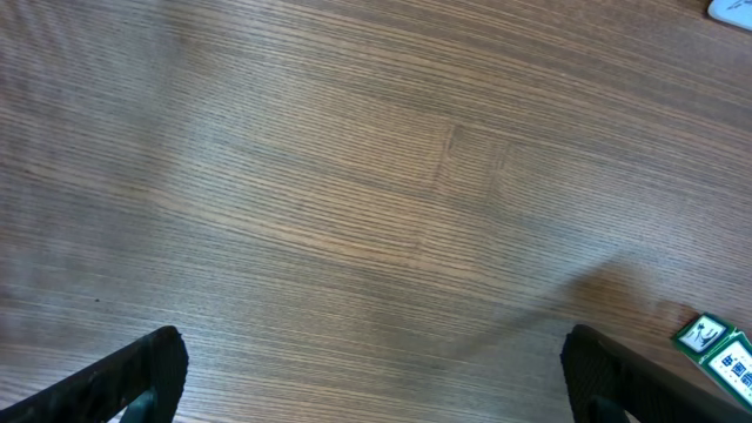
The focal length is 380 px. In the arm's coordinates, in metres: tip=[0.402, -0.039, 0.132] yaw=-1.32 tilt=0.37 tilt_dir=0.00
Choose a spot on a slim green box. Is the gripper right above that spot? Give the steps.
Slim green box: at (711, 341)
Spot straight below the gripper: (353, 244)
Gap right in the picture: about 0.243 m
Gap up in the picture: about -0.067 m
Picture right, in the arm's axes = (cos(yaw), sin(yaw)) = (cos(-1.32), sin(-1.32)) = (0.248, -0.969)
Picture up, in the arm's axes = (-sin(yaw), cos(yaw)) = (0.969, 0.248)
Move = gap right * picture right + gap up * picture up = 0.243 * (0.248, -0.969) + (-0.067) * (0.969, 0.248) = (-0.005, -0.252) m
Goal = tip + move = (0.402, -0.039) + (-0.005, -0.252) = (0.397, -0.291) m
Length of the move = sqrt((-0.005)^2 + (-0.252)^2) = 0.252 m
Lined up (within 0.02 m)? 0.252 >= 0.02, so no
